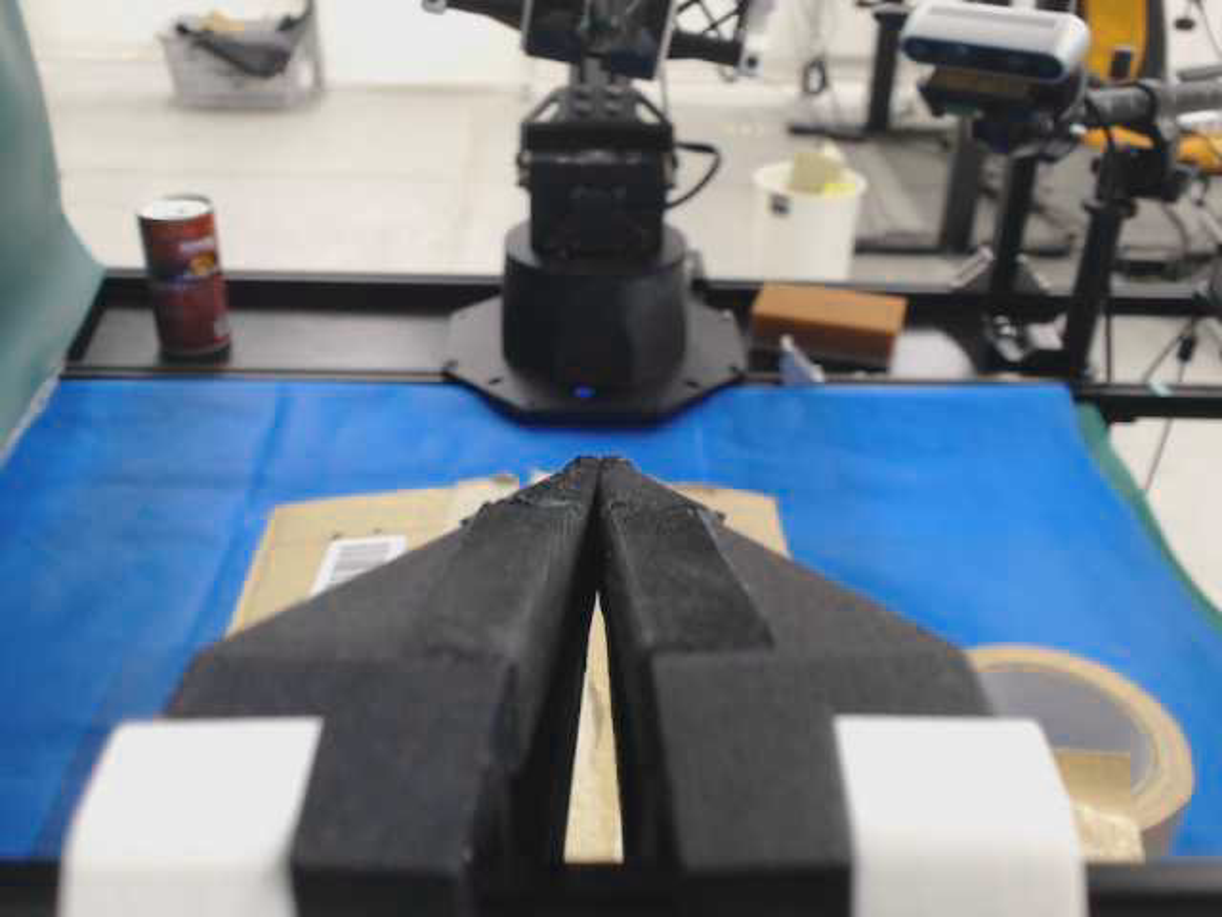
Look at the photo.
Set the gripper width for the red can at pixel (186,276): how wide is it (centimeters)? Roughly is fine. 5 centimeters
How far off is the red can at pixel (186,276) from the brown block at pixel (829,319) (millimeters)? 441 millimeters
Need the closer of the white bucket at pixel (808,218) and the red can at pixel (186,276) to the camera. The red can
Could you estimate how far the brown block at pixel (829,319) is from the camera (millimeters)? 844 millimeters
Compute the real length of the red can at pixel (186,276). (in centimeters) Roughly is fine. 11 centimeters
